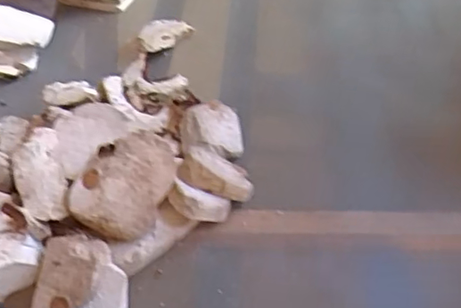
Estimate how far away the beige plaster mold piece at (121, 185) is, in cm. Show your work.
Edges: (153, 132), (95, 232)
Real span ≈ 8.7 cm
Span in the image = √((153 - 95)² + (232 - 132)²) = 116 px
Focal length ≈ 550 px
Distance from the camera = focal length · real span / span in the image = 550 · 8.7 / 116 = 41.2 cm
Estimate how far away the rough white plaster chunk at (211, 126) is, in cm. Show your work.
Edges: (180, 129), (241, 129)
Real span ≈ 5.7 cm
Span in the image = 241 - 180 = 61 px
Distance from the camera = focal length · real span / span in the image = 550 · 5.7 / 61 = 51.4 cm
